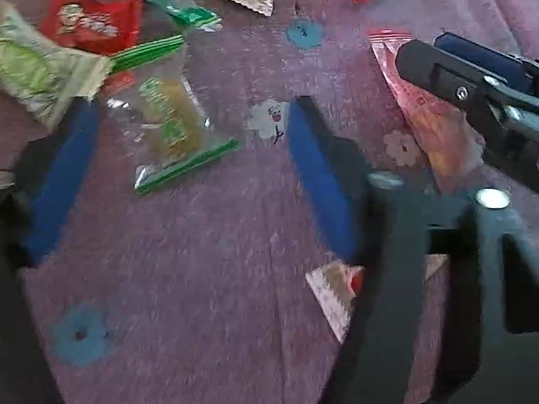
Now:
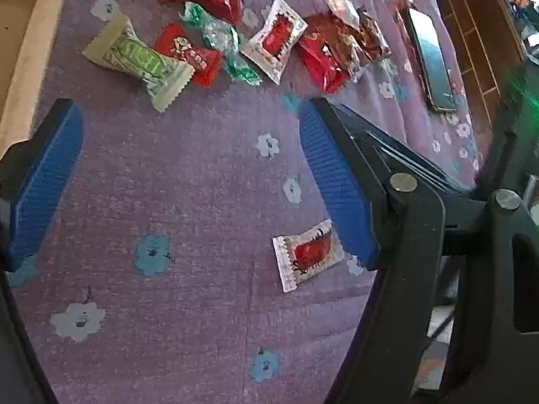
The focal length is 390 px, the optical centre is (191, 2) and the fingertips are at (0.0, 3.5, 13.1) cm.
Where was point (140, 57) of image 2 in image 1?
[13, 65]
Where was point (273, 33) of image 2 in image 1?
out of view
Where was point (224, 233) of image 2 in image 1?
[209, 286]
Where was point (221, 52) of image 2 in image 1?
out of view
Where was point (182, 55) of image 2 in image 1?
[76, 34]
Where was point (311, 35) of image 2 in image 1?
out of view
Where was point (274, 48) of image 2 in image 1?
out of view
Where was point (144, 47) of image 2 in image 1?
[22, 45]
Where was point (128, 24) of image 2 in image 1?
[8, 12]
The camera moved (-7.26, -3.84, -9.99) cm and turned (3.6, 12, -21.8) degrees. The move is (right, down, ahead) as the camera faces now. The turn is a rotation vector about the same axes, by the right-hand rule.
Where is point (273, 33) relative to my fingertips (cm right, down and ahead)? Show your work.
In image 1: out of view, so can't triangulate
Depth: about 29.7 cm
Right of the camera: about 6.4 cm
Down from the camera: about 2.4 cm
Offset = (right, down, depth) - fingertips = (6.4, 2.4, 29.7) - (0.0, 3.5, 13.1) = (6.4, -1.1, 16.6) cm
Between the fingers? no
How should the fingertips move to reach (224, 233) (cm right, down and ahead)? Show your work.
In image 1: (209, 286)
Lens distortion: too large to triangulate
Depth: about 19.8 cm
Right of the camera: about 1.9 cm
Down from the camera: about 13.5 cm
Offset = (right, down, depth) - fingertips = (1.9, 13.5, 19.8) - (0.0, 3.5, 13.1) = (1.9, 10.0, 6.7) cm
Between the fingers? no
